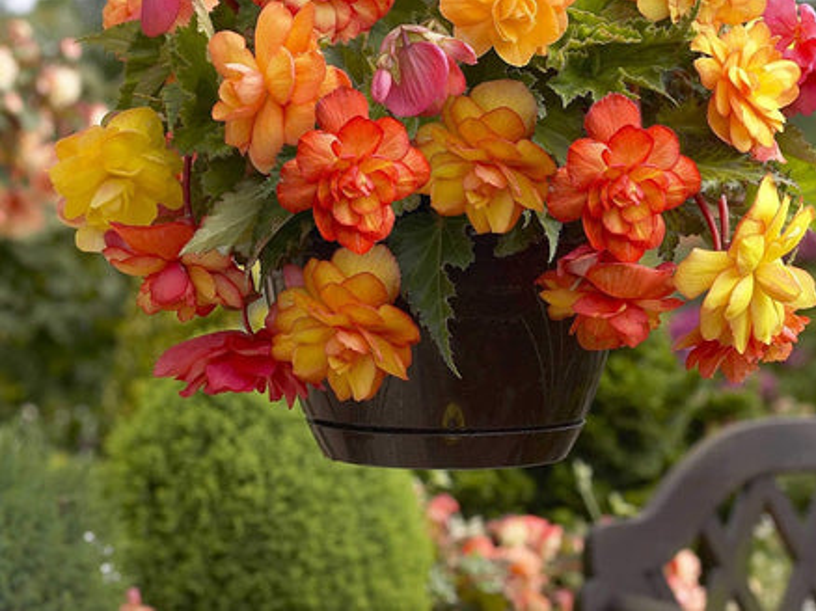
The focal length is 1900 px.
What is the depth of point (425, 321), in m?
1.363
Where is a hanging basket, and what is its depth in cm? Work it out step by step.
Pixel: (487, 393)
Endpoints: (330, 457), (569, 330)
Span in the image = sqrt((569 - 330)**2 + (457 - 330)**2) = 271 px
Real span ~ 21.3 cm
Depth = focal length * real span / span in the image = 1900 * 21.3 / 271 = 149.3 cm
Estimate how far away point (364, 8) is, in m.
1.367
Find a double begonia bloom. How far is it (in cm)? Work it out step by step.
Pixel: (751, 274)
Endpoints: (718, 341), (788, 198)
Span in the image = sqrt((788 - 718)**2 + (341 - 198)**2) = 159 px
Real span ~ 11.4 cm
Depth = focal length * real span / span in the image = 1900 * 11.4 / 159 = 136.2 cm
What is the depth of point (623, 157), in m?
1.331
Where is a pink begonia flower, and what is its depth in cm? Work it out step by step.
Pixel: (230, 366)
Endpoints: (159, 358), (306, 386)
Span in the image = sqrt((306 - 159)**2 + (386 - 358)**2) = 150 px
Real span ~ 11.0 cm
Depth = focal length * real span / span in the image = 1900 * 11.0 / 150 = 139.3 cm
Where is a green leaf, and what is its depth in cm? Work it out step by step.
Pixel: (429, 269)
Endpoints: (427, 211), (453, 371)
Span in the image = sqrt((453 - 427)**2 + (371 - 211)**2) = 162 px
Real span ~ 11.9 cm
Depth = focal length * real span / span in the image = 1900 * 11.9 / 162 = 139.6 cm
